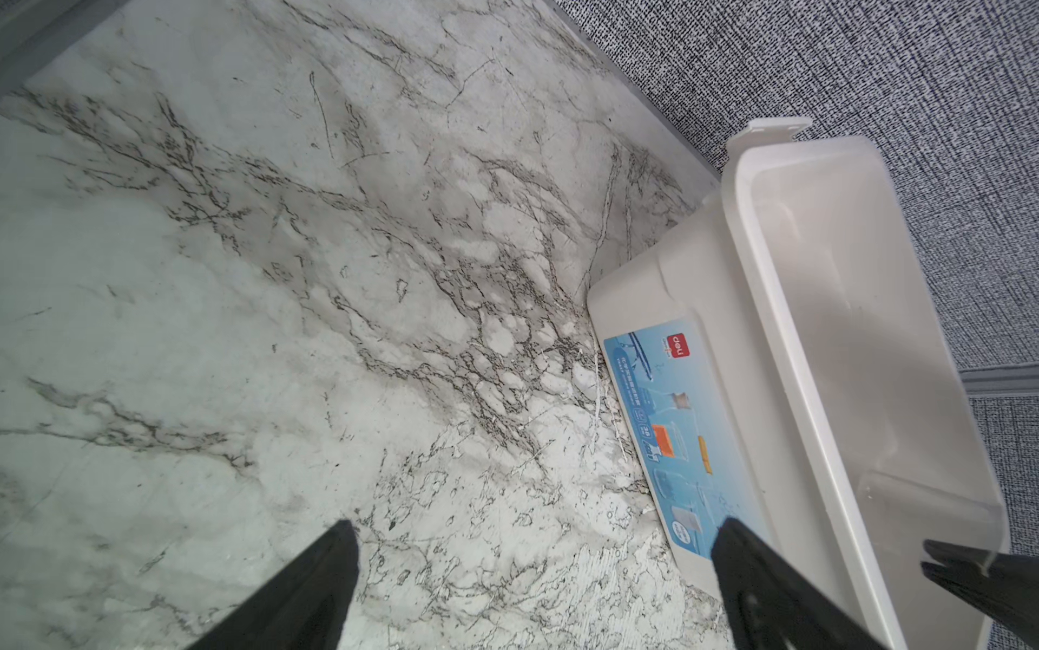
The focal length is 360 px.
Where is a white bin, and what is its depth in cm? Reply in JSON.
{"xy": [784, 375], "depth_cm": 18.9}
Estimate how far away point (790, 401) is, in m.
0.190
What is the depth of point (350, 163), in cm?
26.2
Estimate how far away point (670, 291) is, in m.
0.250
